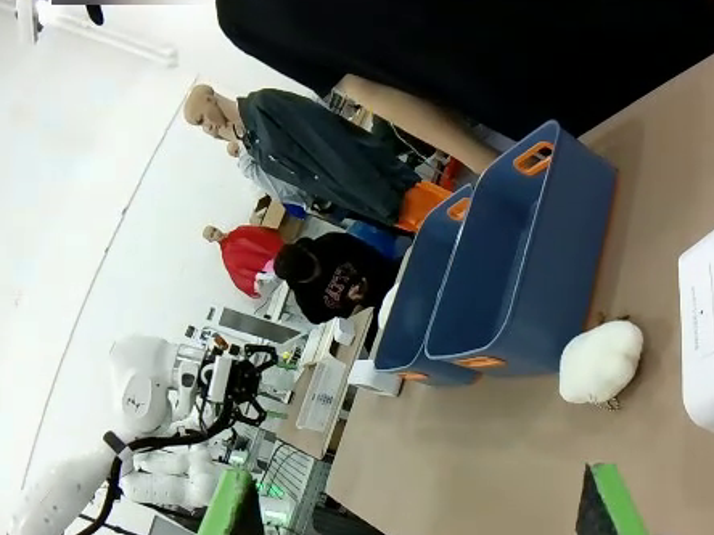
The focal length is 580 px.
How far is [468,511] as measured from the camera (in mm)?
627

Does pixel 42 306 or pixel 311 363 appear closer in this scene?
pixel 311 363

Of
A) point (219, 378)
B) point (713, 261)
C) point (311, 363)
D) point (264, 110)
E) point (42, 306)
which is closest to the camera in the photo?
point (713, 261)

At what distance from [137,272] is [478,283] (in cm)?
447.2

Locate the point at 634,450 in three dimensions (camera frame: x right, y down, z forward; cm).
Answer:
(22.5, 14.6, 42.0)

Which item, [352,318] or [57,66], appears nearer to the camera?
[352,318]

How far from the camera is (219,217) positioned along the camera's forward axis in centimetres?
511.0

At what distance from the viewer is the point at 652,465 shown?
15.49 inches

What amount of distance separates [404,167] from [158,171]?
128.85 inches

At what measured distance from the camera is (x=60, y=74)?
466.8 centimetres

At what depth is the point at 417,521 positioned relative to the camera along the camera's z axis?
737mm

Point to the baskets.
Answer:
(504, 270)

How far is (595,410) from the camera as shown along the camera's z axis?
19.40 inches

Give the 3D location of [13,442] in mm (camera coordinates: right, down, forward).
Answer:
(-2817, 1342, 4029)

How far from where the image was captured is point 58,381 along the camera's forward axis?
4.29 metres

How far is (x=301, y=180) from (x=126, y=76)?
3.53m

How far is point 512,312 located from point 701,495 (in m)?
0.24

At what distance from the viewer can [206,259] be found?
4999mm
